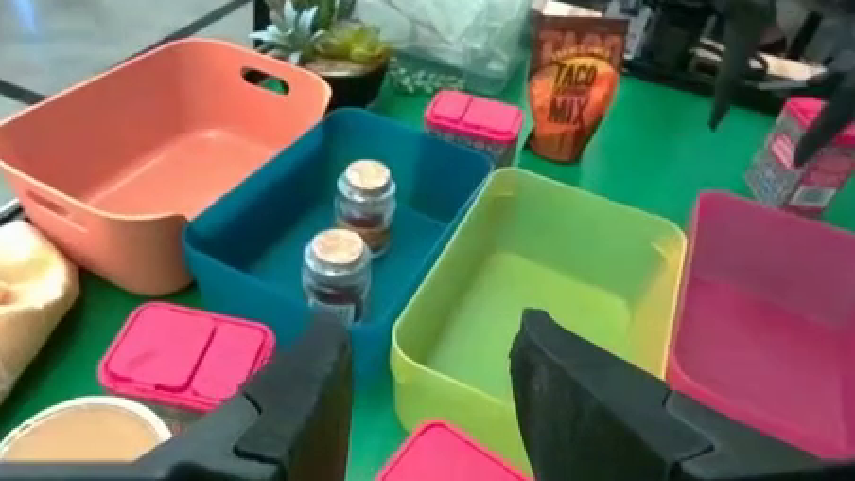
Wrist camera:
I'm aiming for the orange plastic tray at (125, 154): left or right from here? Left, no doubt.
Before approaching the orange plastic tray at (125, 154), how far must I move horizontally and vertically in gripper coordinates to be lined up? It's 204 mm to the left and 47 mm down in the gripper's frame.
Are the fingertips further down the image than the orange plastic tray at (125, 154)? Yes.
